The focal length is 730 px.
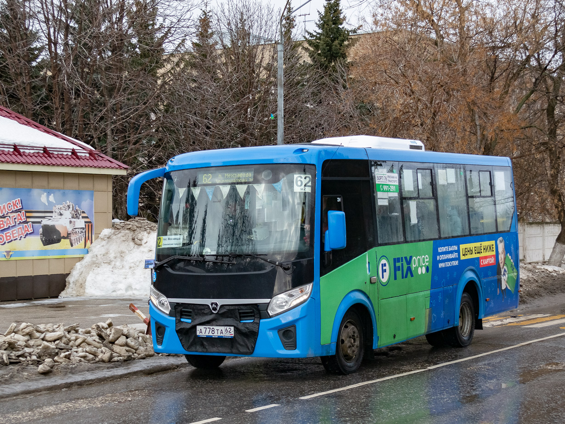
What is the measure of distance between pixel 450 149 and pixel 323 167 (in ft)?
44.6

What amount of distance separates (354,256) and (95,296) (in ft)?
34.1

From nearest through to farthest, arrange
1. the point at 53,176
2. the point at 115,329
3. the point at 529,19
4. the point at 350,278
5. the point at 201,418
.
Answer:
the point at 201,418 → the point at 350,278 → the point at 115,329 → the point at 53,176 → the point at 529,19

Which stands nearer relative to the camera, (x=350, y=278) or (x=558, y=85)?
(x=350, y=278)

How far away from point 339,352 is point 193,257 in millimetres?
2077

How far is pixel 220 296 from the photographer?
8376mm

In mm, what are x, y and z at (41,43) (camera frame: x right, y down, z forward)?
(-8217, -5744, 25010)

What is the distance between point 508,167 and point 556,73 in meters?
13.3

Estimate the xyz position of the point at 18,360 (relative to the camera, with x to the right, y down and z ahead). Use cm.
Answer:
(-335, 188, 929)

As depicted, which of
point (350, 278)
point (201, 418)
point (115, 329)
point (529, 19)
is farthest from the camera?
point (529, 19)

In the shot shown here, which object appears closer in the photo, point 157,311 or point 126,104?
point 157,311

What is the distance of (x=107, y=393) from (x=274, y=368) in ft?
7.93

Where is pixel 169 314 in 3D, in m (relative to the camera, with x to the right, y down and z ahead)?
(-1.35, 1.23, 8.76)

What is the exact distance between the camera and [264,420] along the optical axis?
6.70 m

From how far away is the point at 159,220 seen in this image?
365 inches

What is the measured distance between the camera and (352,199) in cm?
910

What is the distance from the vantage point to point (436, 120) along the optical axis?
20639 mm

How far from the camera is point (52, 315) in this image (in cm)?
1400

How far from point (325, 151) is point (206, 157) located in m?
1.46

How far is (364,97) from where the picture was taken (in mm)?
24060

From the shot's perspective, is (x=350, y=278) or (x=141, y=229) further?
(x=141, y=229)

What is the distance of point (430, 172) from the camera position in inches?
431

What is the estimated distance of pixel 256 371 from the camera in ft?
31.4
